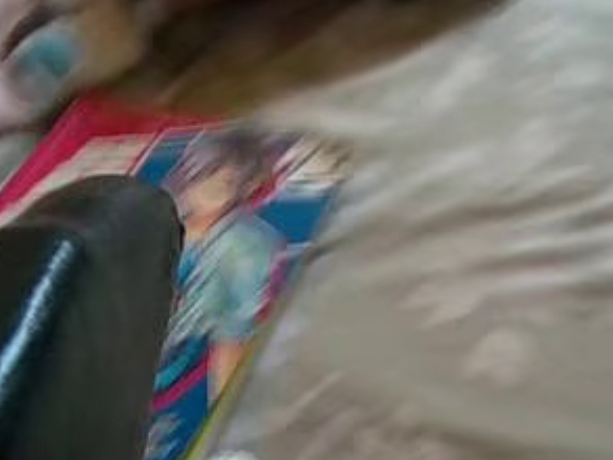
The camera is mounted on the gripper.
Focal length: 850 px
<question>Camera-to-point at (331, 458) range? Reply in plain English.</question>
<answer>31.6cm from the camera.</answer>
<question>Which lies at a shorter distance from the camera: the point at (201, 295) or the point at (224, 55)? Reply in plain English.</question>
<answer>Should be the point at (201, 295).</answer>
<question>Would you say the book located at (201, 260) or the point at (70, 241) is farther from the camera? Reply in plain English.</question>
<answer>That would be the book located at (201, 260).</answer>
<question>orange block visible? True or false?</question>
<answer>false</answer>
